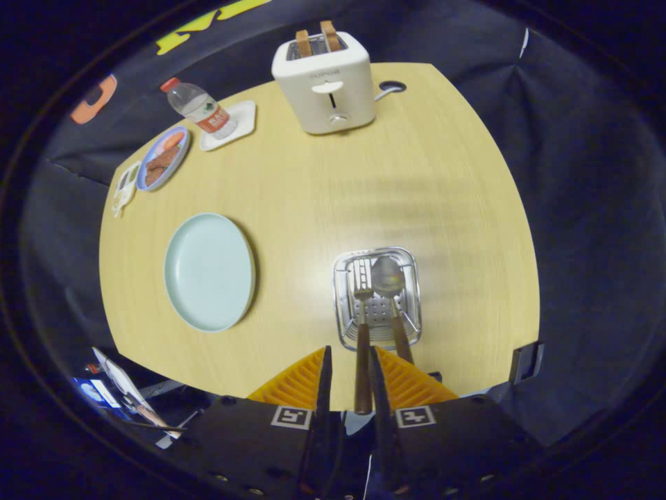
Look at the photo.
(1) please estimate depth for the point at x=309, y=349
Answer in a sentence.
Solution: Seen from the camera, the point at x=309, y=349 lies at a depth of 28.8 cm.
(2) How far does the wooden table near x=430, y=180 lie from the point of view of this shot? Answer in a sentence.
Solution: The camera is separated from the wooden table near x=430, y=180 by 30.5 cm.
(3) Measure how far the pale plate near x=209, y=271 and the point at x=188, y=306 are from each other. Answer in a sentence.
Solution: The segment joining the pale plate near x=209, y=271 and the point at x=188, y=306 has a length of 9.4 cm.
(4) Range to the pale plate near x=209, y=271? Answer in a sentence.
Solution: In this image, the depth of the pale plate near x=209, y=271 is roughly 33.6 cm.
